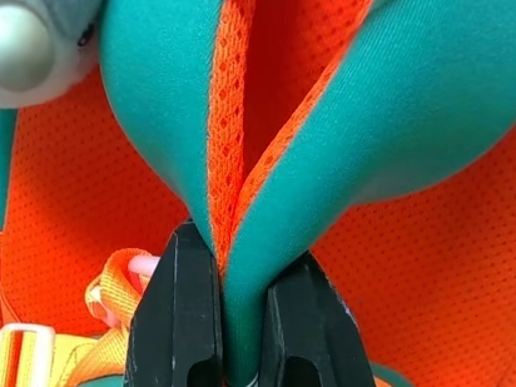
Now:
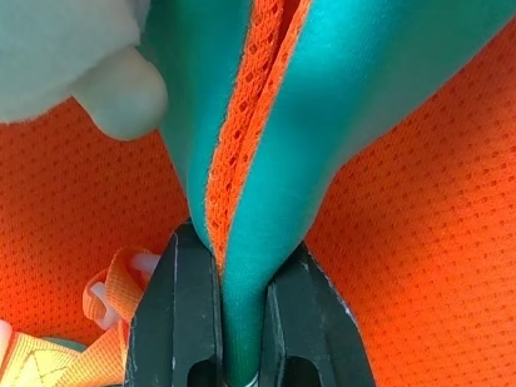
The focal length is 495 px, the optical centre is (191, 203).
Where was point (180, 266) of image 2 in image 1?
on the gripper
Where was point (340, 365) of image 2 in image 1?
on the gripper
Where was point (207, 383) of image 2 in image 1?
on the gripper
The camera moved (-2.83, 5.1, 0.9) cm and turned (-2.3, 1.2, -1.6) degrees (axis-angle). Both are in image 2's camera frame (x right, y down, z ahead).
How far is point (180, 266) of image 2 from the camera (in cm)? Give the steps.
In image 1: it moves with the camera, so can't triangulate
Depth: about 10.0 cm
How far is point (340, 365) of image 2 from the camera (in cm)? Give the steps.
In image 1: it moves with the camera, so can't triangulate
Depth: about 8.0 cm
